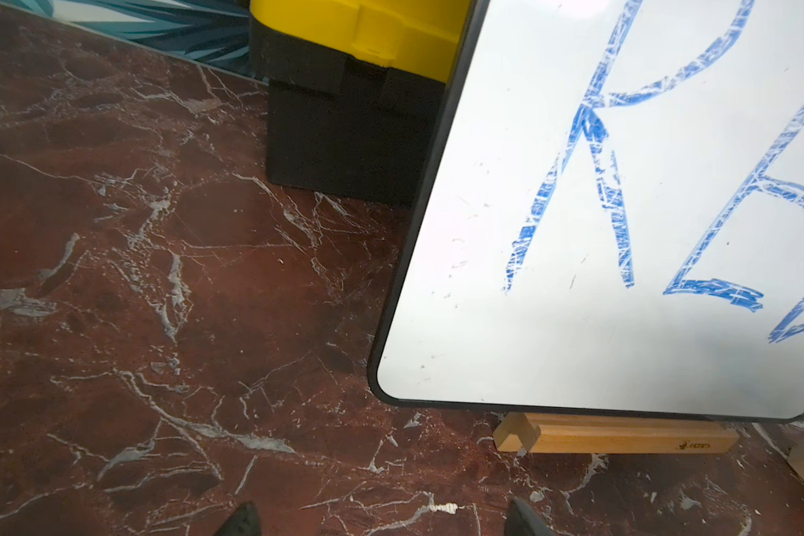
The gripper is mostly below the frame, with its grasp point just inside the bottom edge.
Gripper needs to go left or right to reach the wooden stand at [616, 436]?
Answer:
Right.
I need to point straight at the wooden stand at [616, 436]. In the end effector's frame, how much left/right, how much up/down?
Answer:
159mm right; 97mm down.
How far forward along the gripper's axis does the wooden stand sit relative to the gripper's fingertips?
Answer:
122mm.
